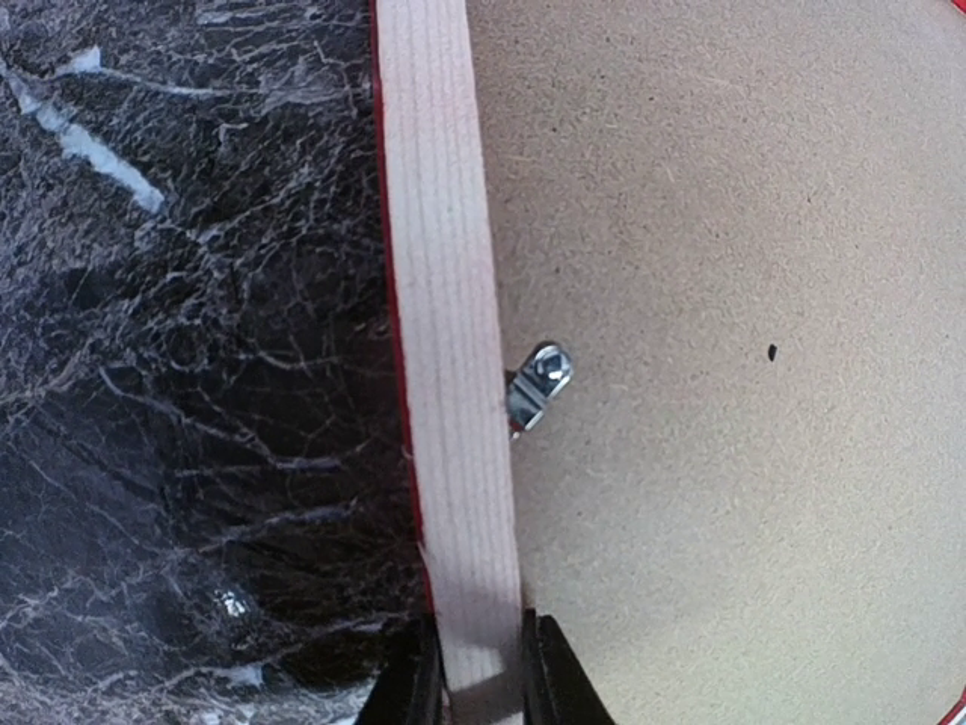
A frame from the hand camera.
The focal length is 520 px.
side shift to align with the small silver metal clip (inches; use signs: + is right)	0.4
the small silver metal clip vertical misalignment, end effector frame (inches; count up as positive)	1.9
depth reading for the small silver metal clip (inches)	3.7
